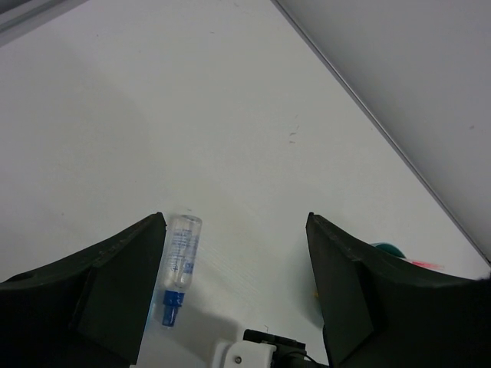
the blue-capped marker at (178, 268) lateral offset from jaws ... 7.7 cm left
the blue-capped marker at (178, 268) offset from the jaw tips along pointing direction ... 7.4 cm
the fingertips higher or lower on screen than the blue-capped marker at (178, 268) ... higher
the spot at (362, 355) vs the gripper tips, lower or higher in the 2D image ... lower
